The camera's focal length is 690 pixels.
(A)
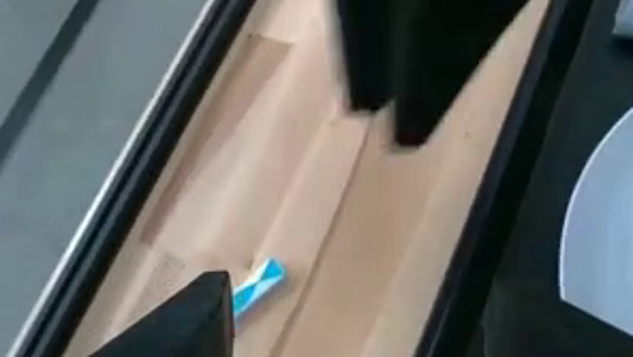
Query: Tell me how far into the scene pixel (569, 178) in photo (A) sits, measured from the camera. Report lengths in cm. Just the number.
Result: 39.6
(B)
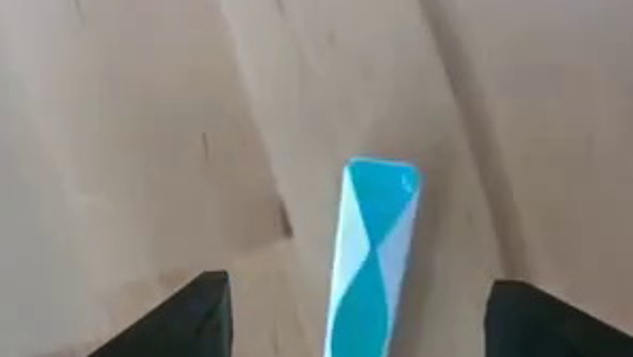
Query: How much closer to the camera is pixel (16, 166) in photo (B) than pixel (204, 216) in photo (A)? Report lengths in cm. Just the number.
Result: 32.0
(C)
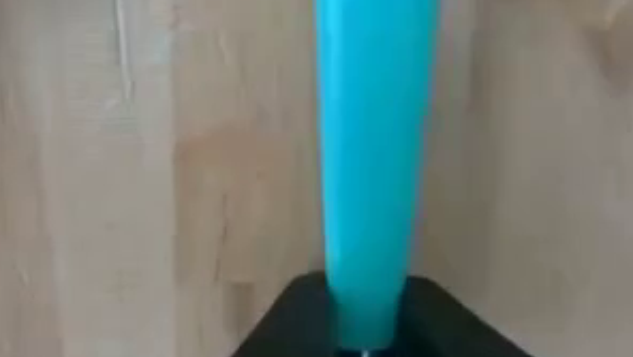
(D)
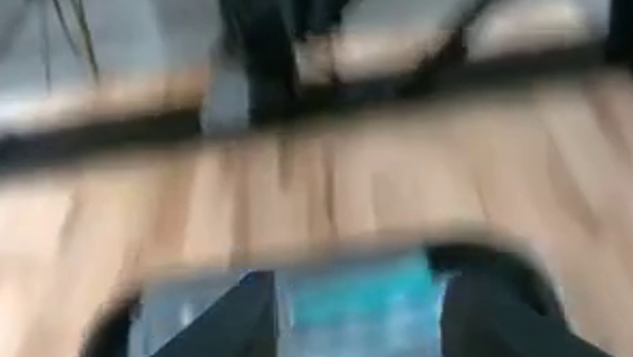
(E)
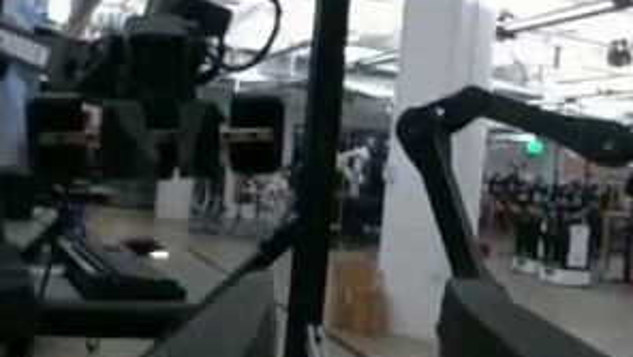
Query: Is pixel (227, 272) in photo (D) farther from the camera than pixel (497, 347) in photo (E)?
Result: Yes.
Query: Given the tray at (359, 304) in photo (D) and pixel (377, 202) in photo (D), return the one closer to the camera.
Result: tray at (359, 304) in photo (D)
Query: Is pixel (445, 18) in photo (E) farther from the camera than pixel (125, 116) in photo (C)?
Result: Yes.
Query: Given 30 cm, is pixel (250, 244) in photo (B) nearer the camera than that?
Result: Yes.
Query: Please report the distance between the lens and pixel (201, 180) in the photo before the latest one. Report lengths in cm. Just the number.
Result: 70.1
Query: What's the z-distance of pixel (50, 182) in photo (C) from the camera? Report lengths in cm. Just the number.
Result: 7.2
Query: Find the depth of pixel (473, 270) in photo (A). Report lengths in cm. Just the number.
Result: 37.5
